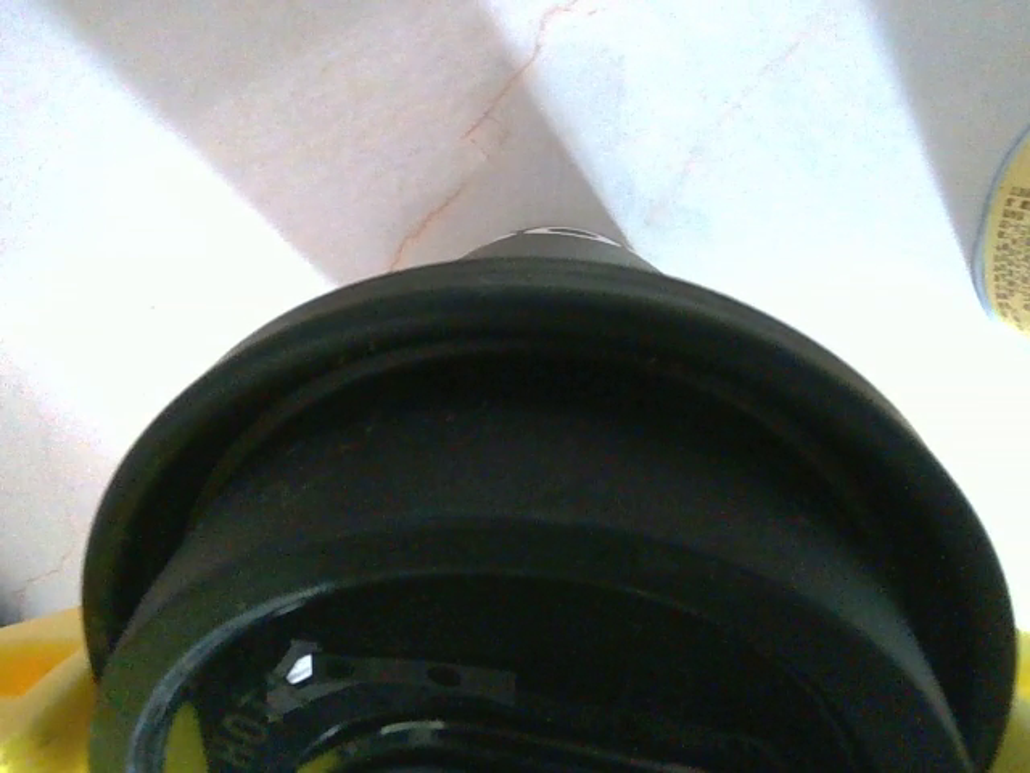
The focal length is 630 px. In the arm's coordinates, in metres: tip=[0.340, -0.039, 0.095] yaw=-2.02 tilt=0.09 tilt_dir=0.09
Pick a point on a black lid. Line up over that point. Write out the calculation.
Black lid: at (531, 532)
Going straight down, the gripper lands at: (533, 398)
Error right in the picture ≈ 0.002 m
Error up in the picture ≈ 0.041 m, ignoring height (the point only appears below the landing spot because of the viewpoint)
Picture right, in the arm's axes = (cos(yaw), sin(yaw)) = (cos(-2.02), sin(-2.02)) = (-0.434, -0.901)
Picture up, in the arm's axes = (-sin(yaw), cos(yaw)) = (0.901, -0.434)
Move = error right * picture right + error up * picture up = 0.002 * (-0.434, -0.901) + 0.041 * (0.901, -0.434) = (0.036, -0.020) m
Goal = tip + move = (0.340, -0.039) + (0.036, -0.020) = (0.376, -0.059) m
Length of the move = sqrt(0.036^2 + (-0.020)^2) = 0.041 m
Already lined up (within 0.02 m)? 0.041 >= 0.02, so no
